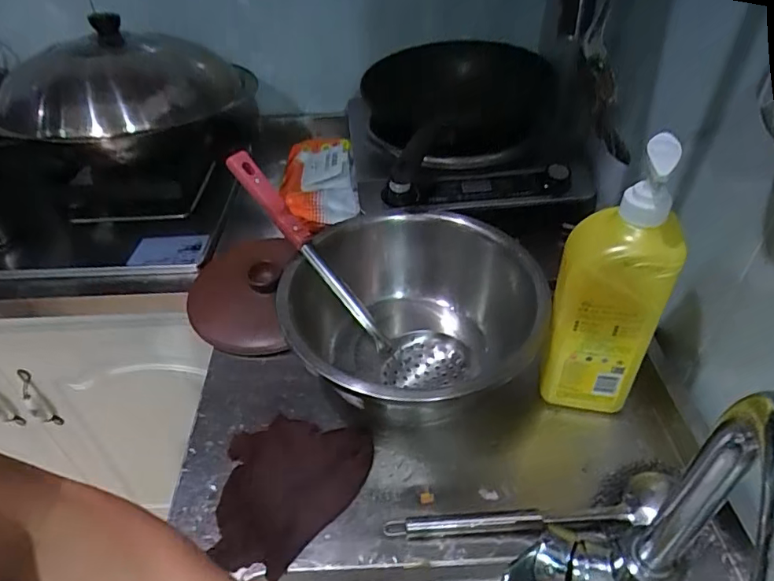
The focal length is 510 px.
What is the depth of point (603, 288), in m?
0.43
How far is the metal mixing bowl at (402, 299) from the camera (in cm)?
55.8
